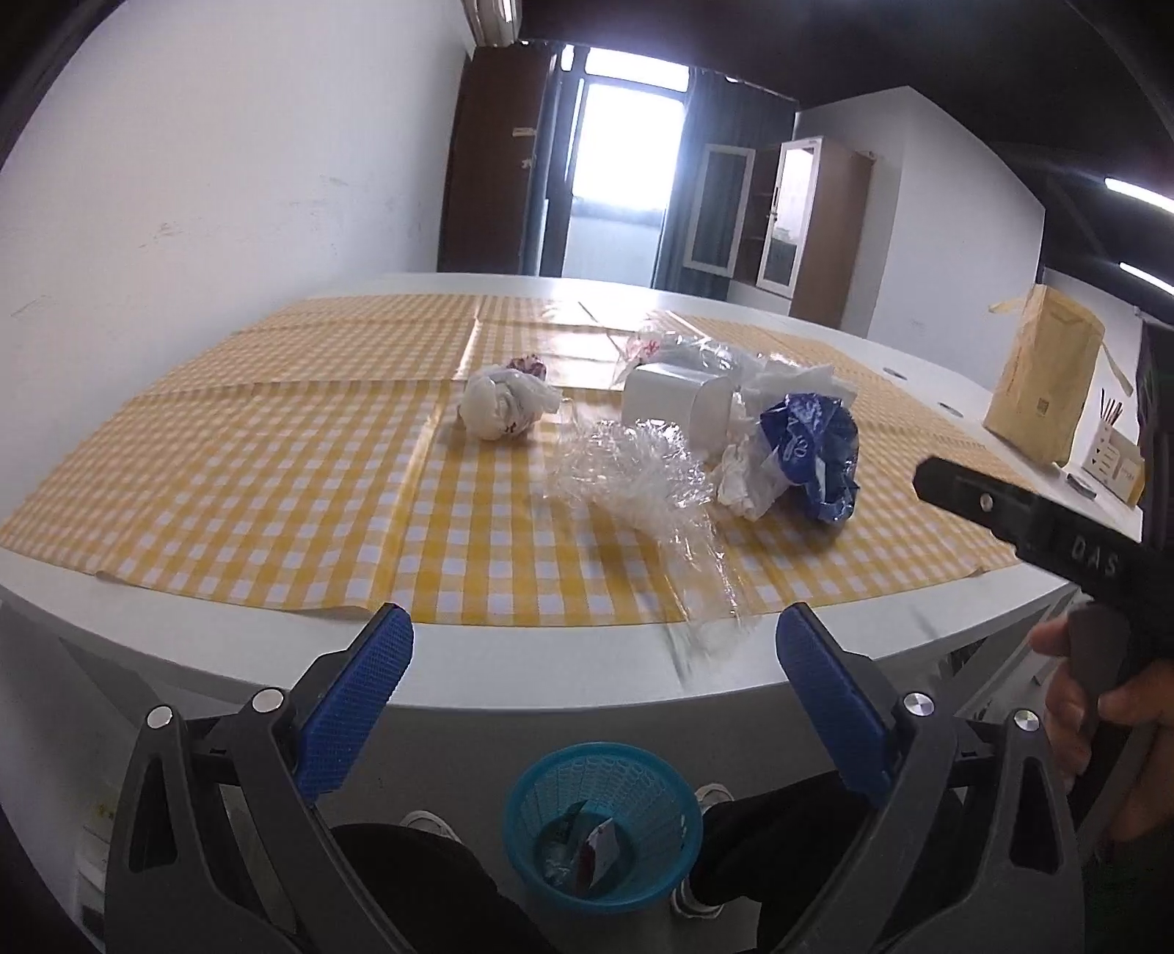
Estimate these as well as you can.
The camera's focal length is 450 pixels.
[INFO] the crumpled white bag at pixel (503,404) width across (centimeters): 6.5
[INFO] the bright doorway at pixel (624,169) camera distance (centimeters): 297.6
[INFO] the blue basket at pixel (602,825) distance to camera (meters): 0.584
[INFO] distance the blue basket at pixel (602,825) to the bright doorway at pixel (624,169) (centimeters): 392.3
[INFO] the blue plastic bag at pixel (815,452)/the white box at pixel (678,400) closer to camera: blue plastic bag
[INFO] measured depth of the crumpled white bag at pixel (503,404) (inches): 11.4
